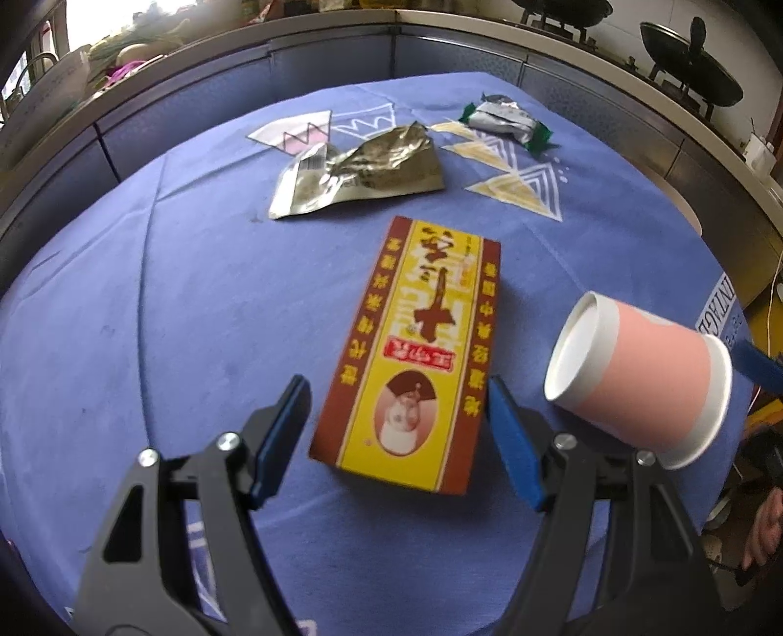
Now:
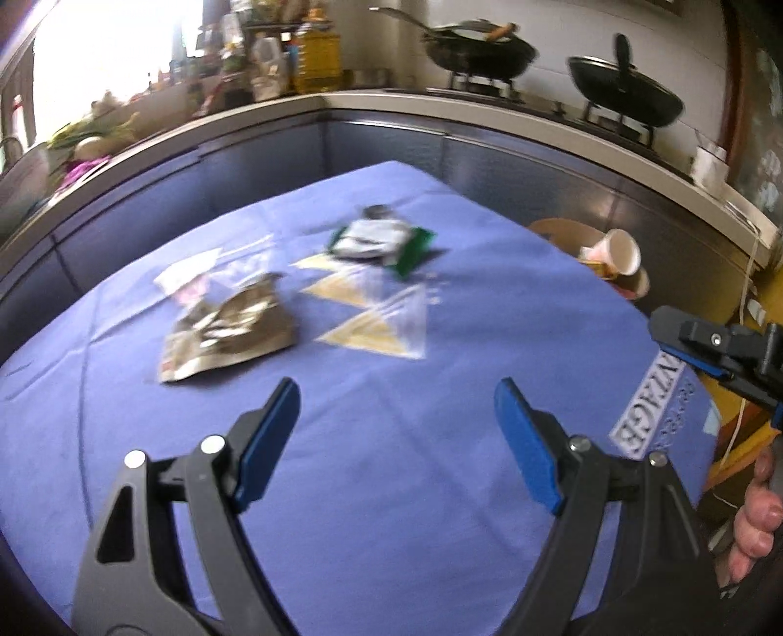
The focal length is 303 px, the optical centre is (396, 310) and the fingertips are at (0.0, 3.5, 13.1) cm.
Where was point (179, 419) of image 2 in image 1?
[300, 258]
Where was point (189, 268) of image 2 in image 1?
[295, 124]
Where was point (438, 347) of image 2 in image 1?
[572, 215]
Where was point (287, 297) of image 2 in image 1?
[435, 146]
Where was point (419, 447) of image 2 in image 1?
[579, 292]
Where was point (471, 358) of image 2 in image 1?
[598, 231]
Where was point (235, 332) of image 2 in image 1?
[382, 167]
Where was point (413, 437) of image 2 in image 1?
[573, 282]
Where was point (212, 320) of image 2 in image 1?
[351, 156]
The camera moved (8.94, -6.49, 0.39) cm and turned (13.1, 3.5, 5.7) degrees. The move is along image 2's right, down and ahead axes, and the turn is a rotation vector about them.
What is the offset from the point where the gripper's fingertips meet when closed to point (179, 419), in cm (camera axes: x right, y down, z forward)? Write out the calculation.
Same point in image 1: (300, 258)
Lens distortion: too large to triangulate
Depth by eye ≈ 16.2 cm
Right of the camera ≈ -15.2 cm
Down from the camera ≈ 7.6 cm
From the fingertips = (right, down, depth) - fingertips = (-15.2, 7.6, 16.2) - (0.0, 3.5, 13.1) = (-15.2, 4.1, 3.1) cm
Would the fingertips close on that exact spot? no
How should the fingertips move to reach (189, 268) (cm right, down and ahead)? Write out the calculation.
Same point in image 1: (295, 124)
Lens distortion: too large to triangulate
Depth by eye ≈ 25.7 cm
Right of the camera ≈ -21.3 cm
Down from the camera ≈ -4.3 cm
From the fingertips = (right, down, depth) - fingertips = (-21.3, -4.3, 25.7) - (0.0, 3.5, 13.1) = (-21.3, -7.8, 12.6) cm
Would the fingertips close on that exact spot? no
